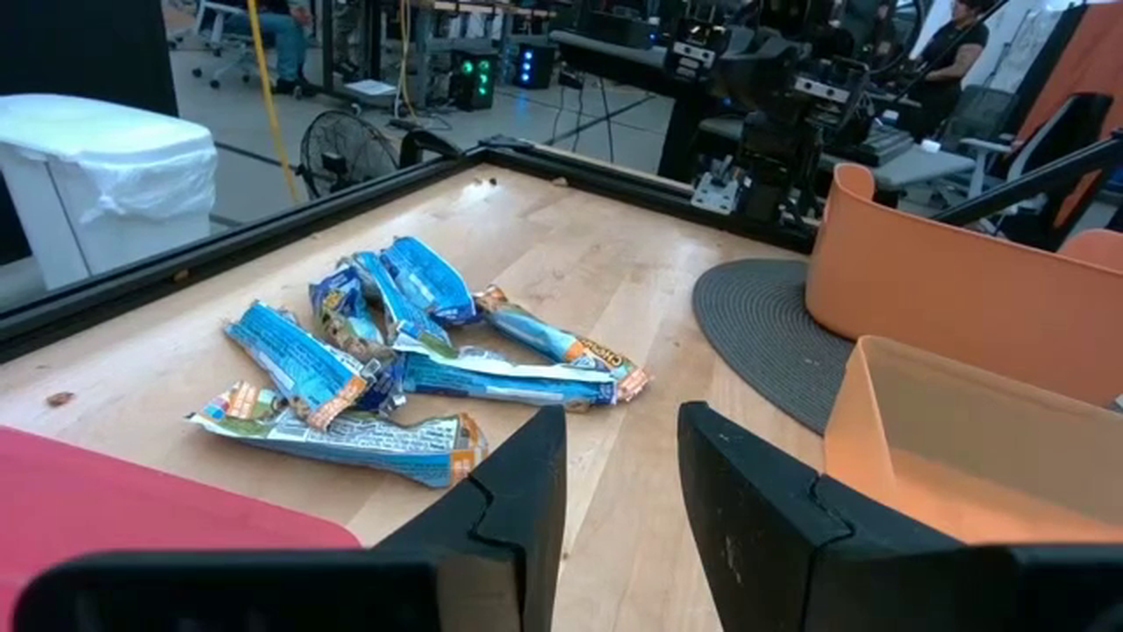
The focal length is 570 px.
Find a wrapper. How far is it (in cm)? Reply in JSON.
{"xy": [567, 348], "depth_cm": 36.0}
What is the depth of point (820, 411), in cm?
38.2
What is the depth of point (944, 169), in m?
1.045
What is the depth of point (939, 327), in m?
0.444
